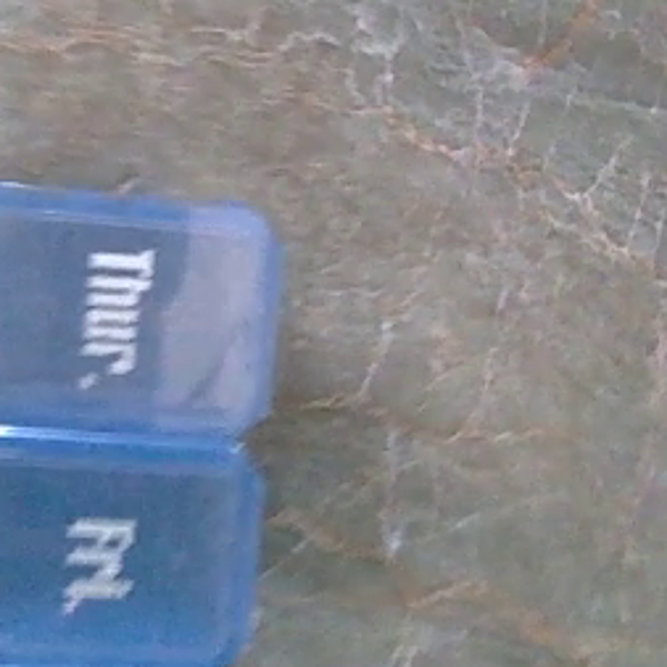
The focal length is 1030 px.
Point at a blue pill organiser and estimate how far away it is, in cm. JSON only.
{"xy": [67, 547], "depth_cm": 12.2}
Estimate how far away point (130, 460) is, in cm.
12.2
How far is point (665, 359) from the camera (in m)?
0.154
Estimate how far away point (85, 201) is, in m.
0.123
